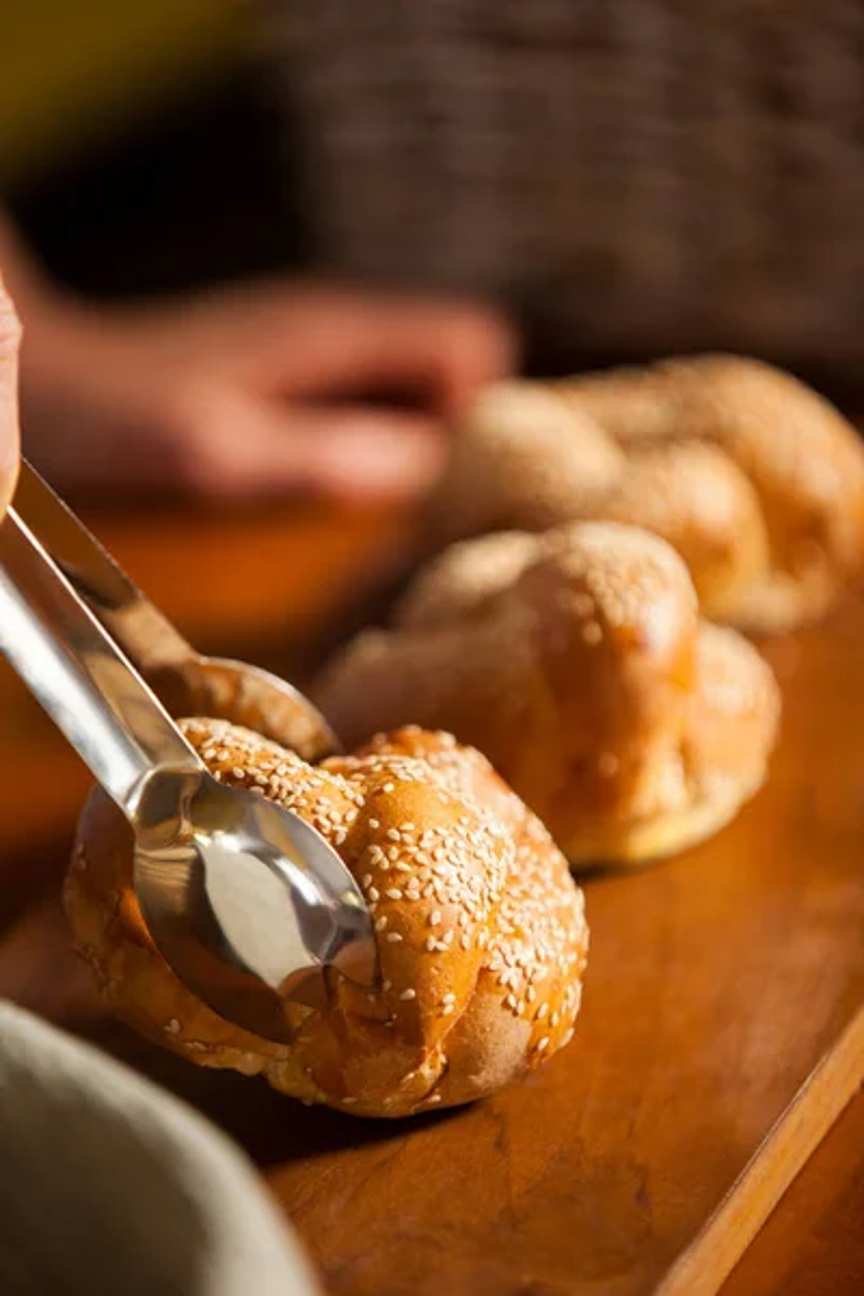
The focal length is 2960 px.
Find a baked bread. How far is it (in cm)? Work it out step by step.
Location: (428, 927)
Endpoints: (65, 897), (584, 949)
Size in pixels = sqrt((584 - 65)^2 + (949 - 897)^2) = 522 px
True size: about 9.0 cm
Distance = focal length * true size / size in pixels = 2960 * 9.0 / 522 = 51.0 cm
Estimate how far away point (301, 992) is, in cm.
49.8
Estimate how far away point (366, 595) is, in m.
0.708
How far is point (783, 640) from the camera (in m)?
0.679
